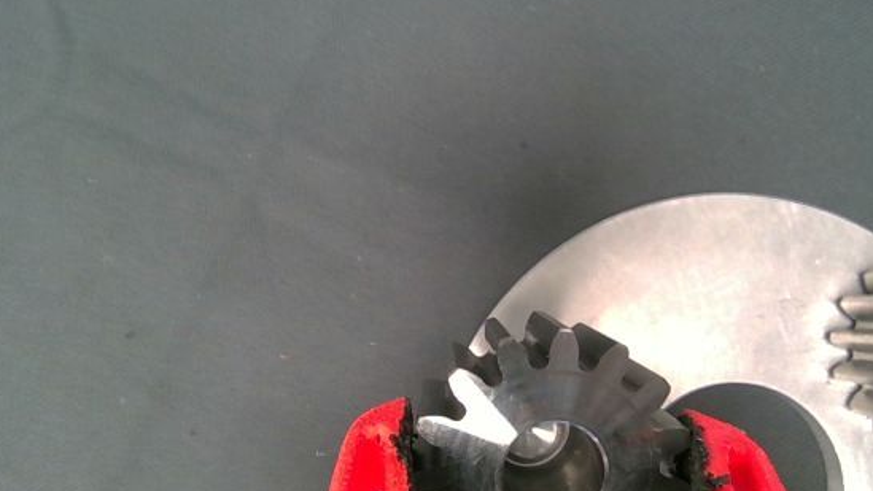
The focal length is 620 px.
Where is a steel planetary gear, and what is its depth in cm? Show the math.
Position in the image: (558, 452)
Endpoints: (443, 474), (685, 445)
Size in pixels = √((685 - 443)² + (474 - 445)²) = 244 px
Actual size ≈ 3.5 cm
Distance from the camera = focal length × actual size / size in pixels = 620 × 3.5 / 244 = 8.9 cm
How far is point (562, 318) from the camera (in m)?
0.139
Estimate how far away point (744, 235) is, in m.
0.141
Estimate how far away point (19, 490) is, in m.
0.139
